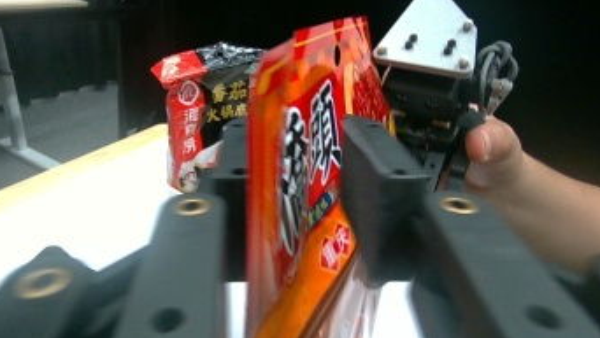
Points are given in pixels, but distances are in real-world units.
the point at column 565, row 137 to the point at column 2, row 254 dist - 108.0 cm
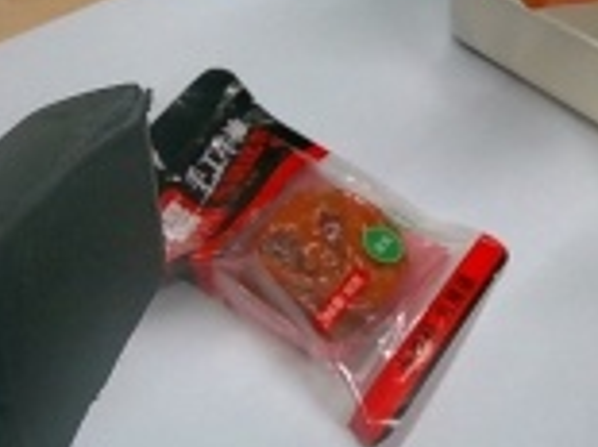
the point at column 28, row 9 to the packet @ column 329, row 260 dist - 27.8 cm
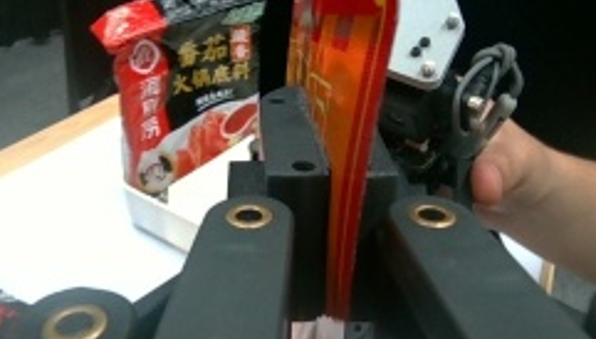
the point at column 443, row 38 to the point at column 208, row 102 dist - 28.3 cm
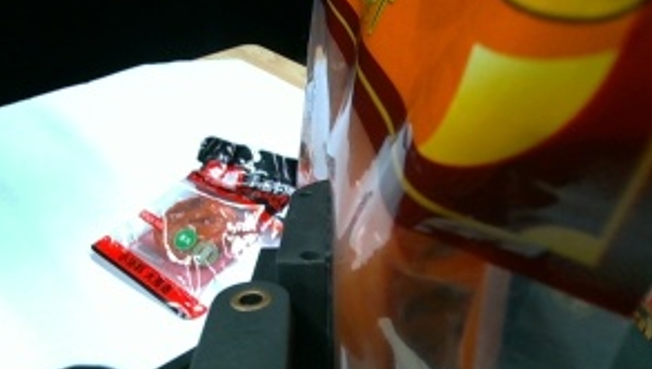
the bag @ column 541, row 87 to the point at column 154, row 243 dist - 35.4 cm
